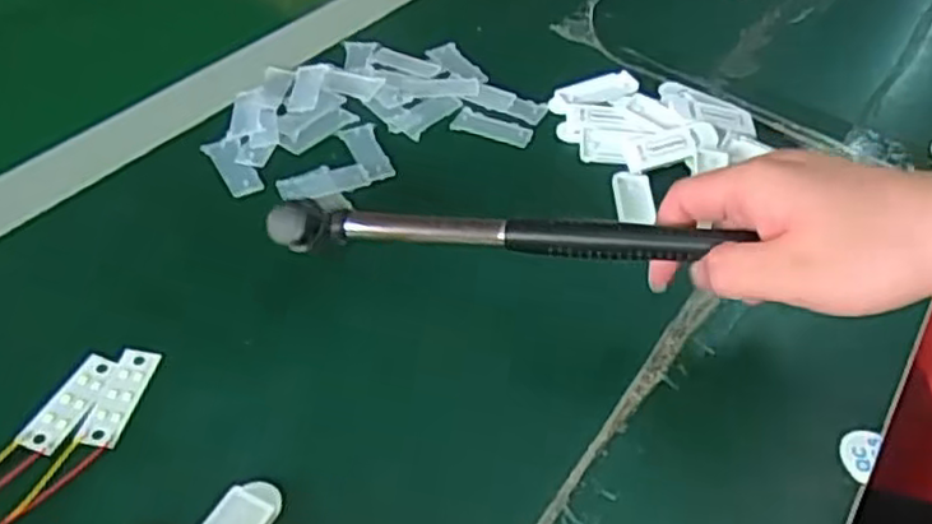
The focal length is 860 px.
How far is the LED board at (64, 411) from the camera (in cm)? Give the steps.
Edge pixels: (110, 360), (28, 451)
Real size ≈ 5.0 cm
Size in pixels = √((110 - 28)² + (451 - 360)²) = 122 px
Depth = focal length × real size / size in pixels = 860 × 5.0 / 122 = 35.2 cm
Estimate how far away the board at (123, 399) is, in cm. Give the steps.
Edge pixels: (144, 351), (91, 448)
Real size ≈ 4.6 cm
Size in pixels = √((144 - 91)² + (448 - 351)²) = 111 px
Depth = focal length × real size / size in pixels = 860 × 4.6 / 111 = 35.6 cm
